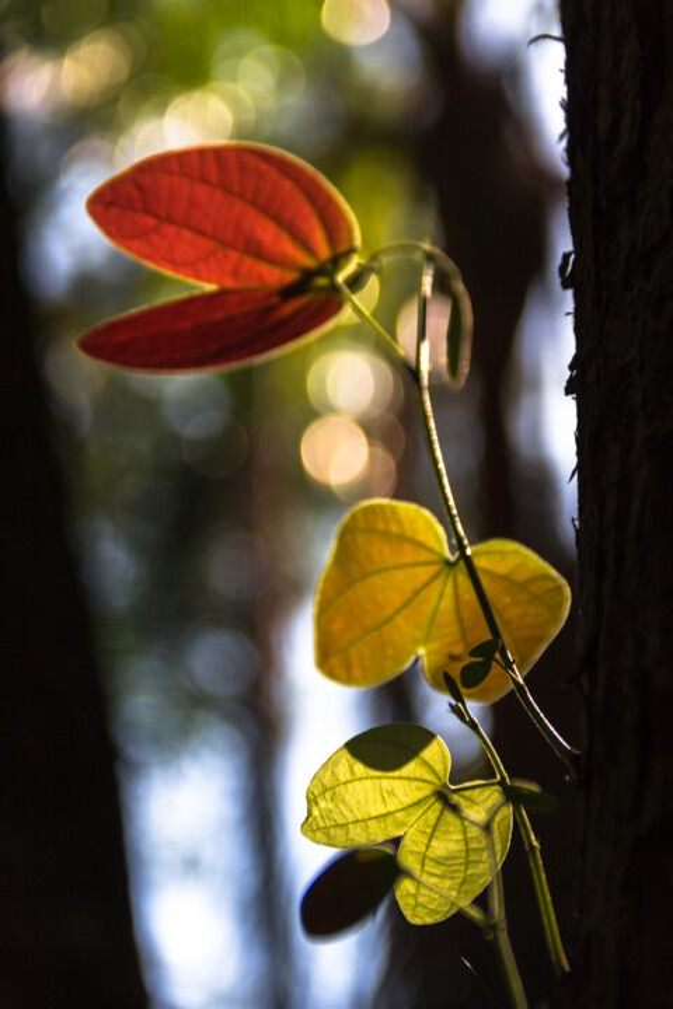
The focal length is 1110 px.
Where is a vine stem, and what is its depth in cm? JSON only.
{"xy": [460, 531], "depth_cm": 20.6}
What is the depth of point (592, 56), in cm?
20.1
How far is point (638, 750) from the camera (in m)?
0.17
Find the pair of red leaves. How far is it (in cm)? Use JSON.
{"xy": [225, 250], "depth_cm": 23.6}
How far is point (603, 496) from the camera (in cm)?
18.3
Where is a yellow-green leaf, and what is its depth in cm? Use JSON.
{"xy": [428, 601], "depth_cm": 22.9}
